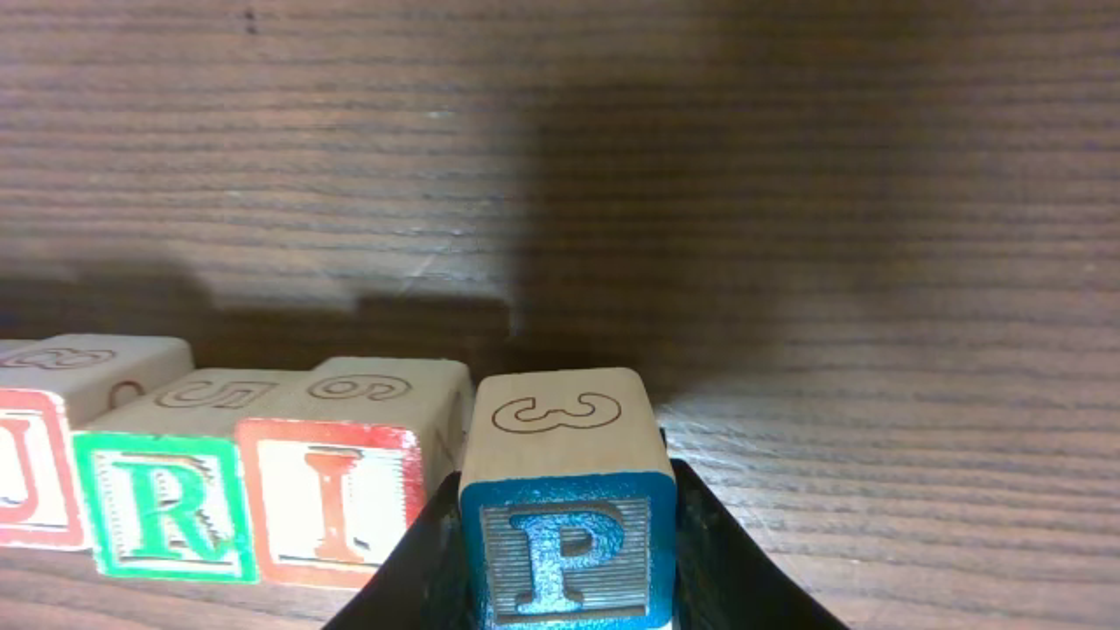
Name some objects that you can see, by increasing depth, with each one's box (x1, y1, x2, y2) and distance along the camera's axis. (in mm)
- red letter block: [238, 357, 472, 588]; 88 mm
- red letter block: [0, 334, 192, 550]; 91 mm
- green letter block: [74, 432, 257, 583]; 94 mm

